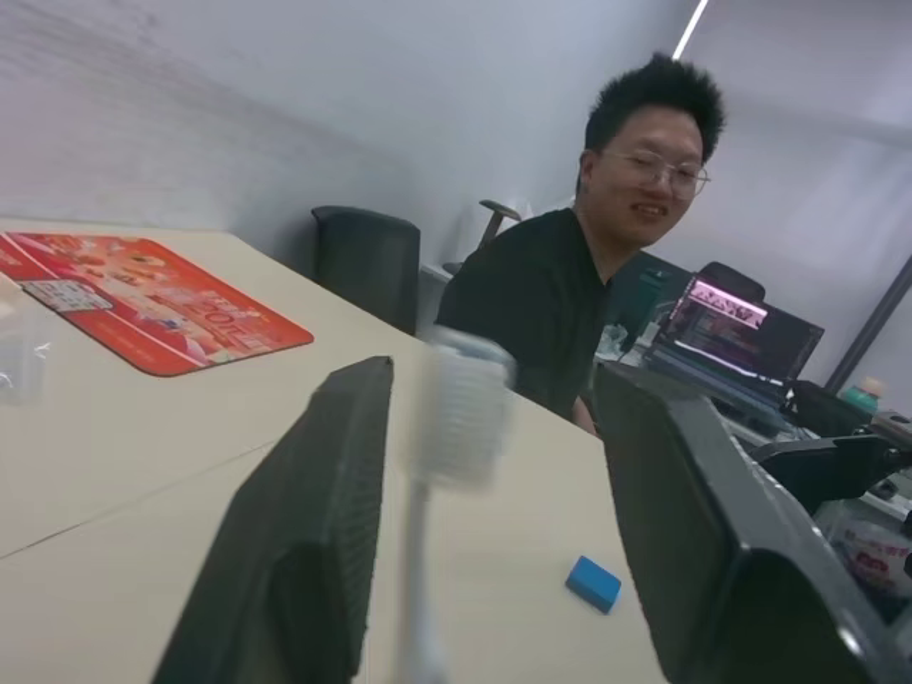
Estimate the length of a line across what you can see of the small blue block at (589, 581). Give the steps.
Physical size ≈ 3.4 cm
Edges: (572, 570), (616, 599)
Apparent size = √((616 − 572)² + (599 − 570)²) = 53 px
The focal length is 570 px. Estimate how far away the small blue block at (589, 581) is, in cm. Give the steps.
Depth = focal length × physical size / apparent size = 570 × 3.4 / 53 = 36.6 cm
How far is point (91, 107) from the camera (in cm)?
67.5
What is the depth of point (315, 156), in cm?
101.7
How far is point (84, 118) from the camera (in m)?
0.67
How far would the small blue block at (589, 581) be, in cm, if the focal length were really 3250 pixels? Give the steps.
Depth = focal length × physical size / apparent size = 3250 × 3.4 / 53 = 208.5 cm
